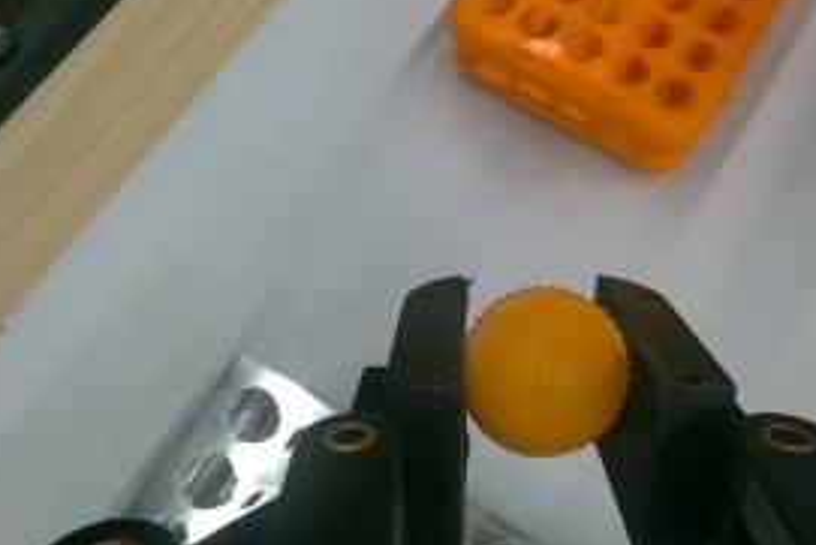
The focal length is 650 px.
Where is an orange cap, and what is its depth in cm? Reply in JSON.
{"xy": [546, 359], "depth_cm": 8.1}
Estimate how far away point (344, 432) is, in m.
0.073
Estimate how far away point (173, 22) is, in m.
0.374
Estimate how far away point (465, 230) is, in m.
0.308
